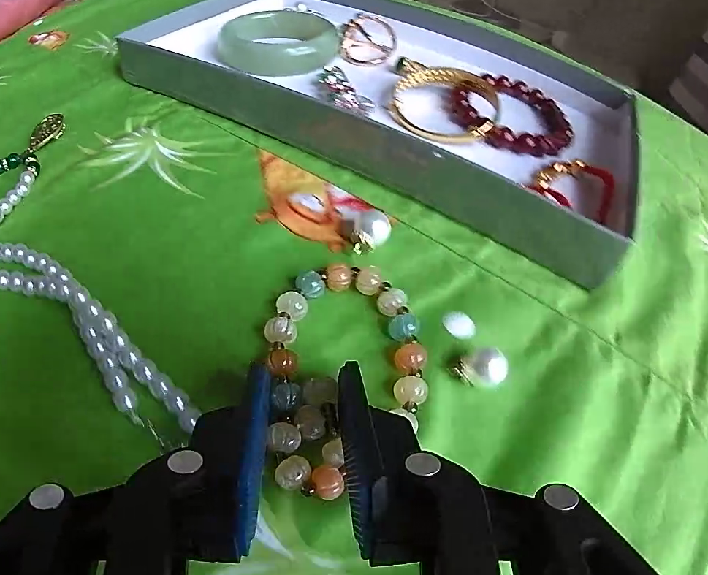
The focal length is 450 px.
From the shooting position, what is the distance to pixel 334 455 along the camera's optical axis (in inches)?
4.74

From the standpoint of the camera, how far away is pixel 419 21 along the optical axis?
0.285 metres

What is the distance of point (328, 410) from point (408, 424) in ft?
0.129

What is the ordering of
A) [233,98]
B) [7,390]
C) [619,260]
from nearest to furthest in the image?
1. [7,390]
2. [619,260]
3. [233,98]

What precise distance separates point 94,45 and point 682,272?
0.423 metres

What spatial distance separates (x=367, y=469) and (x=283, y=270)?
93 millimetres

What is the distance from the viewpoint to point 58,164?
0.603ft

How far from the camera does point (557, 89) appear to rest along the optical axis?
0.864 ft

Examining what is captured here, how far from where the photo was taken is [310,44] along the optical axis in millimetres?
235

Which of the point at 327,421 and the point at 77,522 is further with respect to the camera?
the point at 327,421

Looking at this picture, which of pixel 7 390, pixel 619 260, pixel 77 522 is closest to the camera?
pixel 77 522

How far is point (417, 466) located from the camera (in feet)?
0.261

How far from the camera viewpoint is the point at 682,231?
0.674ft

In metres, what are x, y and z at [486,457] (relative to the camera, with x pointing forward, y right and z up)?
(0.126, 0.041, -0.051)

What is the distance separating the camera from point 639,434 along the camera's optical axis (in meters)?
0.131

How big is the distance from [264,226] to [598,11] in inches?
39.68

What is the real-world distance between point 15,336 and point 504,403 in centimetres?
17.1

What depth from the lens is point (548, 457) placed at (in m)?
0.126

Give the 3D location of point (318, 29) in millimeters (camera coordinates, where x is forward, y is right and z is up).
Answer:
(264, -20, 171)

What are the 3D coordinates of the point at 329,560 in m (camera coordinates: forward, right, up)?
(0.104, -0.005, -0.072)

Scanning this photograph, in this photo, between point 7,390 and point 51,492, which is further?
point 7,390

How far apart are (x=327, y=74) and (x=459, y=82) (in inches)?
3.07

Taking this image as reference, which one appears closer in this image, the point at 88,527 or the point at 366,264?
the point at 88,527
